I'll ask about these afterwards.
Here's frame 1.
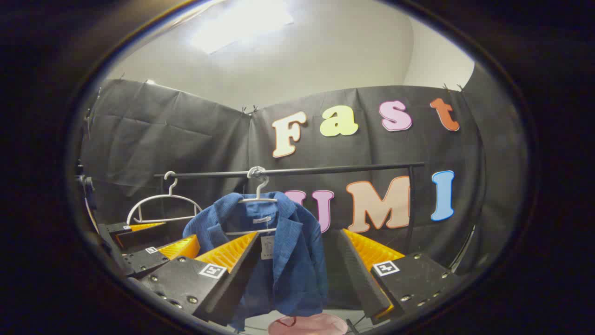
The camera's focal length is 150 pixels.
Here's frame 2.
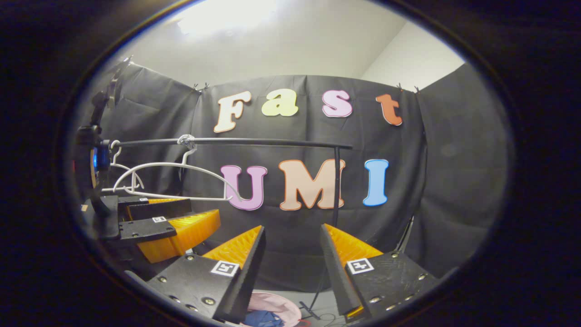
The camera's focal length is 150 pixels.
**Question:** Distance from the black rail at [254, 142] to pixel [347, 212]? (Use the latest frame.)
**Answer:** ~645mm

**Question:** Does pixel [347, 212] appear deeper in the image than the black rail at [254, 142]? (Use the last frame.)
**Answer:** yes

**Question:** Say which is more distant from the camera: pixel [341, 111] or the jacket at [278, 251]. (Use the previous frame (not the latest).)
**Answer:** Pixel [341, 111].

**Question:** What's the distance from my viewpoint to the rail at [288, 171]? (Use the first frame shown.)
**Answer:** I'd estimate 387mm.

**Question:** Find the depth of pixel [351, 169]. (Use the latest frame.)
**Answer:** Maybe 741mm.

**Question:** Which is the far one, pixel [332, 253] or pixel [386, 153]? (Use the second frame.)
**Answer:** That's pixel [386, 153].

